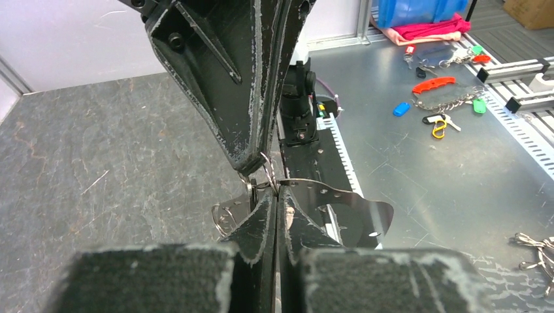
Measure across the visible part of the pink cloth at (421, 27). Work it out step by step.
Real size ≈ 21.4 cm
Edge pixels: (396, 31), (467, 21)
Size in the image = √((467 - 396)² + (31 - 21)²) = 72 px
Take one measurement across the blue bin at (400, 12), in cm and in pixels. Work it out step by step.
Real size ≈ 21.1 cm
Edge pixels: (378, 14), (453, 14)
Size in the image = 453 - 378 = 75 px
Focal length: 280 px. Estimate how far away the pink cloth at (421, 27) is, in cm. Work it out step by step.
Distance from the camera = focal length · real size / size in the image = 280 · 21.4 / 72 = 83.2 cm
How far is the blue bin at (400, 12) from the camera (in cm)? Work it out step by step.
Distance from the camera = focal length · real size / size in the image = 280 · 21.1 / 75 = 78.8 cm
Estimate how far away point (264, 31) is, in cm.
11.7
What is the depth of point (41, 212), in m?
0.542
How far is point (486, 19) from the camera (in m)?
2.374
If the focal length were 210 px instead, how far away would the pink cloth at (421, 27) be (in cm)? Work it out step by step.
Distance from the camera = focal length · real size / size in the image = 210 · 21.4 / 72 = 62.4 cm
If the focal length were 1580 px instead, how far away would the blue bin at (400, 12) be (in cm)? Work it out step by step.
Distance from the camera = focal length · real size / size in the image = 1580 · 21.1 / 75 = 444.5 cm
